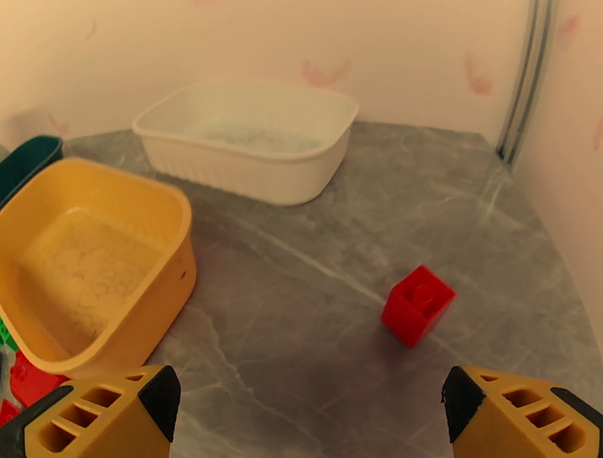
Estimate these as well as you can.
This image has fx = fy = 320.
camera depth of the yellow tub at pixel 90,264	237 mm
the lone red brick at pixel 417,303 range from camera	184 mm
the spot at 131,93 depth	394 mm
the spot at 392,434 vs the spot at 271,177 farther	The spot at 271,177
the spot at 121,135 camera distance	422 mm
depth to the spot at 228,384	181 mm
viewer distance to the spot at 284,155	245 mm
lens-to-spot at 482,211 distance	304 mm
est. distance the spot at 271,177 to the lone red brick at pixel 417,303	157 mm
